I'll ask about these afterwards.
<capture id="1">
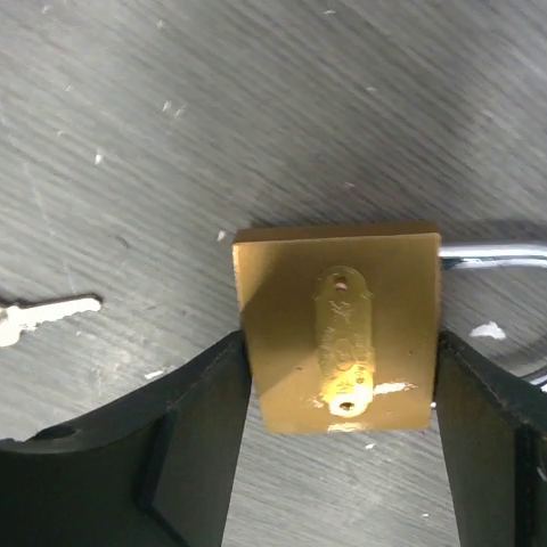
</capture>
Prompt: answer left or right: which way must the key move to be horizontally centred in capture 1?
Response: right

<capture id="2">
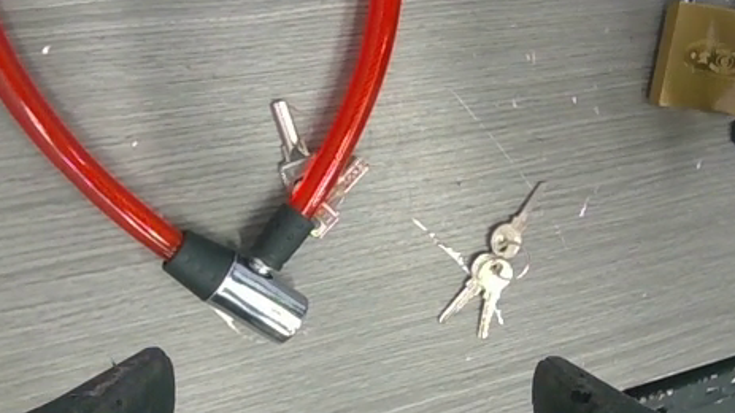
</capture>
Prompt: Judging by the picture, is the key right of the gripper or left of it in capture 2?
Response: right

